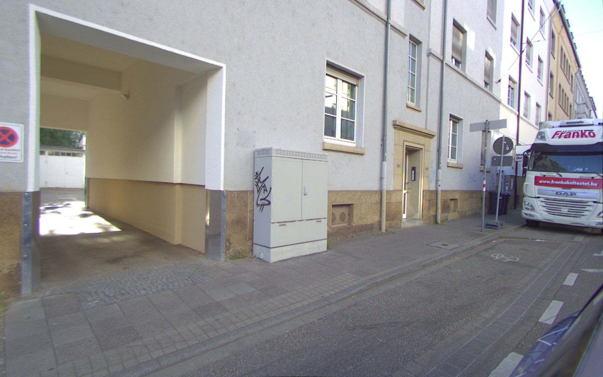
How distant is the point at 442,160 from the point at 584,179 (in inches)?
164

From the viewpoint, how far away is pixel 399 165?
29.4 ft

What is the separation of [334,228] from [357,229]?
34.4 inches

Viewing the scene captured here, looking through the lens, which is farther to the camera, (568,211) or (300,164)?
(568,211)

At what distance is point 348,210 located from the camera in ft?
25.0

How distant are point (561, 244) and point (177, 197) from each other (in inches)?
362

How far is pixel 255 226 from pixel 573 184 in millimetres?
10592

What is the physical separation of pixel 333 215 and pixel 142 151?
4909 millimetres

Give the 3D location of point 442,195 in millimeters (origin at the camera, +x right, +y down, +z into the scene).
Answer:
(4989, 367, 10736)

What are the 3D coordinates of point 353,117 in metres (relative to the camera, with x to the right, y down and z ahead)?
(1.38, -1.60, 7.73)

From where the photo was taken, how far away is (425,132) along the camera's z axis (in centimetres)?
991

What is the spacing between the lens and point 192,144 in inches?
231

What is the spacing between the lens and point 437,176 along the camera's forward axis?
10.8m

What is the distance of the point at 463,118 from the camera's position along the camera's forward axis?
12403mm

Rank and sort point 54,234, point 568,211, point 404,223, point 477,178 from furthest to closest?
point 477,178, point 568,211, point 404,223, point 54,234

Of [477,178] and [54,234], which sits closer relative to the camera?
[54,234]

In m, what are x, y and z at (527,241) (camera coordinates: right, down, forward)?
(5.94, 1.41, 8.04)

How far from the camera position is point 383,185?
8297 millimetres

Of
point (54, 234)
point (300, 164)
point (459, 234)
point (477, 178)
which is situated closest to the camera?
point (300, 164)

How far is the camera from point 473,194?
43.1 ft

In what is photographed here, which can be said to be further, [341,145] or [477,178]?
[477,178]

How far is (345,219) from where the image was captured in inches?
298

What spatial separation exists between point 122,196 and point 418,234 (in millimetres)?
8424
